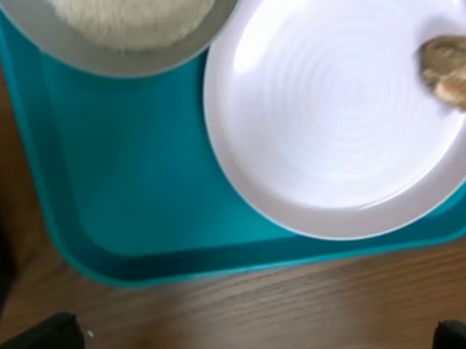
left/right shift for the bowl at (31,12): 11 centimetres left
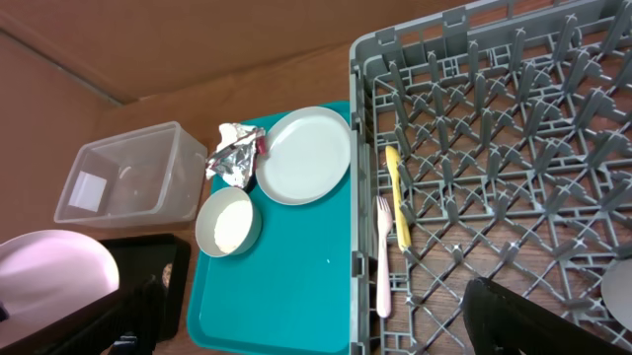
left/right shift for the yellow utensil at (393,158): 11 centimetres right
